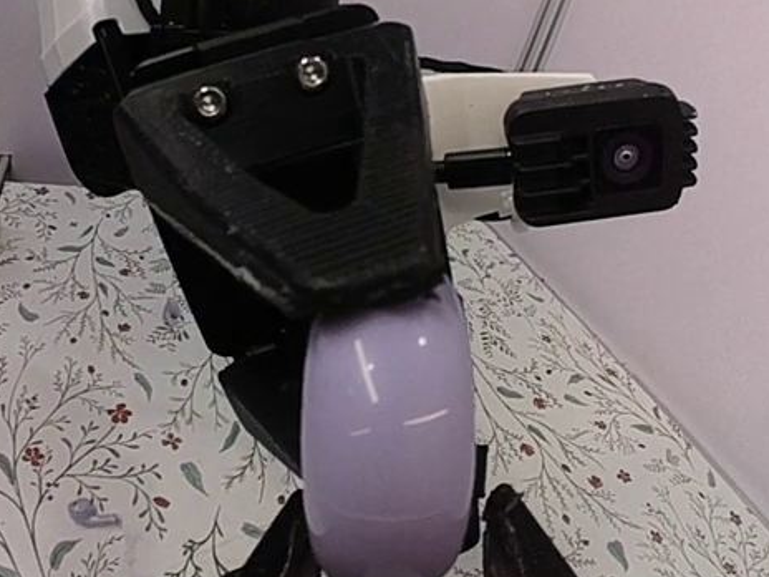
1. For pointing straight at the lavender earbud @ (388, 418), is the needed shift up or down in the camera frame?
up
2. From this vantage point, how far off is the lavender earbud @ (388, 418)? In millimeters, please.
55
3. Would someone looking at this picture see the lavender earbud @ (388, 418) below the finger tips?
no
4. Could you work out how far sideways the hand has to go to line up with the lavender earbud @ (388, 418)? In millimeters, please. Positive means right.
-2
